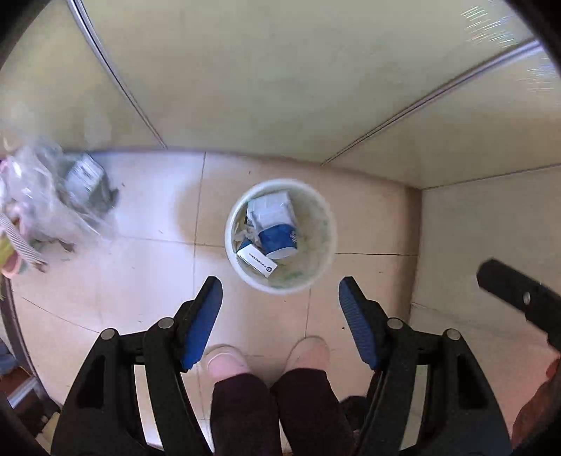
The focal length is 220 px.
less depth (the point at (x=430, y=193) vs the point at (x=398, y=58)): point at (x=398, y=58)
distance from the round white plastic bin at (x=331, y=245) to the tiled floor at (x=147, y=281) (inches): 17
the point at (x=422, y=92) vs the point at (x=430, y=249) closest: point at (x=422, y=92)
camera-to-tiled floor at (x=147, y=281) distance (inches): 17
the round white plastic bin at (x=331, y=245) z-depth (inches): 14
